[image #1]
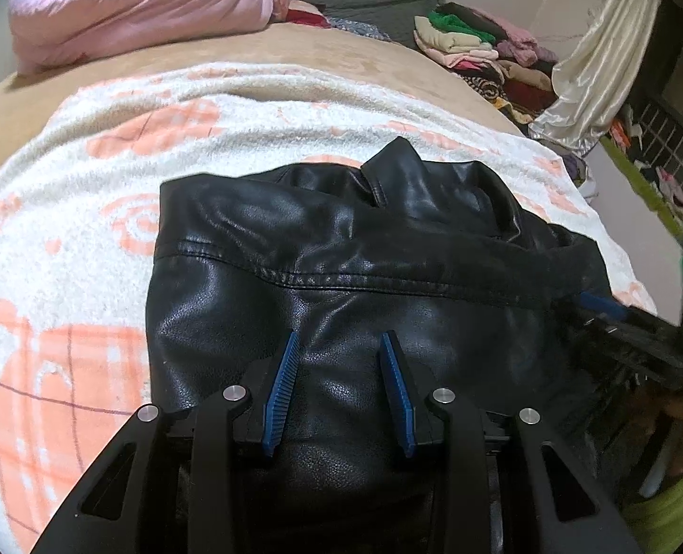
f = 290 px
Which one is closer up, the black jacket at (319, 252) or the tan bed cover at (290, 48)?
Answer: black jacket
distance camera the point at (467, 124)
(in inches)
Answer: 19.4
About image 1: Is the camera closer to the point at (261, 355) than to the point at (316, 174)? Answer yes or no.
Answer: yes
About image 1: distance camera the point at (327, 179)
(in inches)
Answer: 7.8
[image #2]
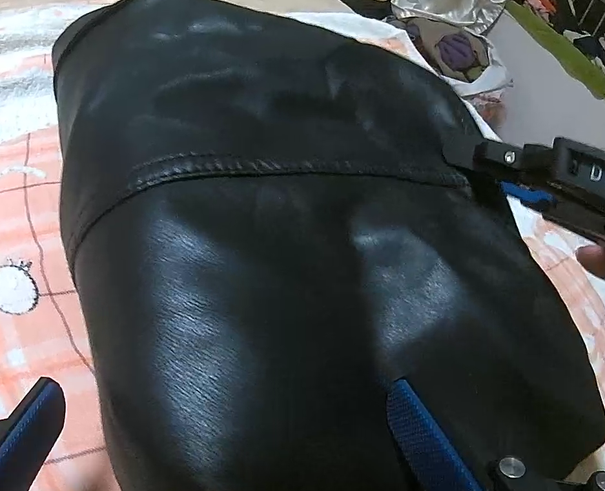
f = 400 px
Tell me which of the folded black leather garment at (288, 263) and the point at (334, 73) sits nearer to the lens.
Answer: folded black leather garment at (288, 263)
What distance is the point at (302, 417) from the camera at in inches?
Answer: 3.5
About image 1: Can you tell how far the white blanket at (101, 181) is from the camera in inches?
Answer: 6.2
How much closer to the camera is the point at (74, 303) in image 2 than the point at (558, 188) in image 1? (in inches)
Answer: 11.8
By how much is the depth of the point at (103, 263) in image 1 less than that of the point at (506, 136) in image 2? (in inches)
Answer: 56.5
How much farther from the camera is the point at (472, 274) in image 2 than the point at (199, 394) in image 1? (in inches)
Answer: 1.9
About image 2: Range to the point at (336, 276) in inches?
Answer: 4.4
